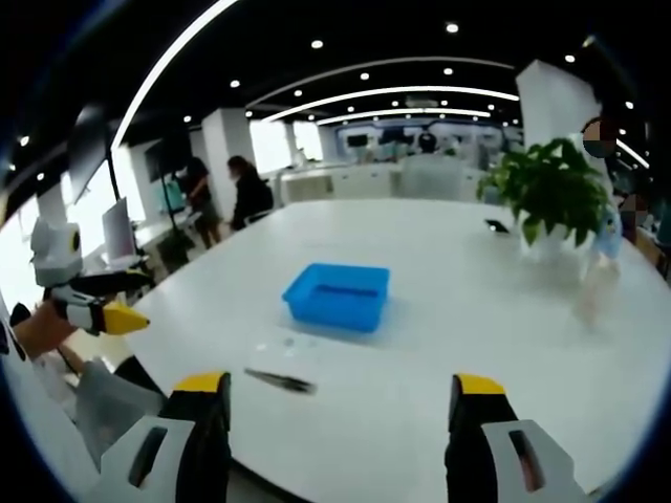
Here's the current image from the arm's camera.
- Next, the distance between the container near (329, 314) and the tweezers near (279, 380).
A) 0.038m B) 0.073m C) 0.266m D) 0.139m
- D
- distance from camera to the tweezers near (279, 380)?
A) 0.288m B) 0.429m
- A
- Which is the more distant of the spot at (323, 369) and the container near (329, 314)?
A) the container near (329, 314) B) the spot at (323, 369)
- A
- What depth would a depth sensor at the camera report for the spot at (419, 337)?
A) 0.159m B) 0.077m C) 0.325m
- C
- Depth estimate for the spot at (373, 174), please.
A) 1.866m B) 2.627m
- B
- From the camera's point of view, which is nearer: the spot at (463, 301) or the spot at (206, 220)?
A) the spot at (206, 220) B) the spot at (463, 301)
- B
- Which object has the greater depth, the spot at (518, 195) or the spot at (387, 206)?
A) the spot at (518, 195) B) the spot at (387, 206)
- B
